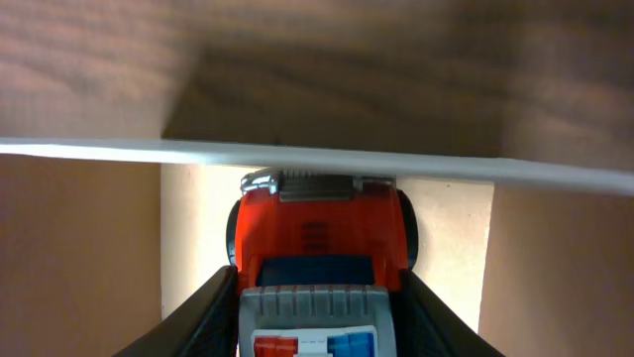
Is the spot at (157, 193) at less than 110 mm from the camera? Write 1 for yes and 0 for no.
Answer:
0
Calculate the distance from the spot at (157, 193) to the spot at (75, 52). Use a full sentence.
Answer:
The actual distance between the spot at (157, 193) and the spot at (75, 52) is close to 95 mm.
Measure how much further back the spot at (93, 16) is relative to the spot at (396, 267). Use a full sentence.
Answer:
The depth of the spot at (93, 16) exceeds that of the spot at (396, 267) by 96 mm.
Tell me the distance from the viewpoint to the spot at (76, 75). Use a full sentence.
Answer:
The distance between the camera and the spot at (76, 75) comes out to 187 mm.
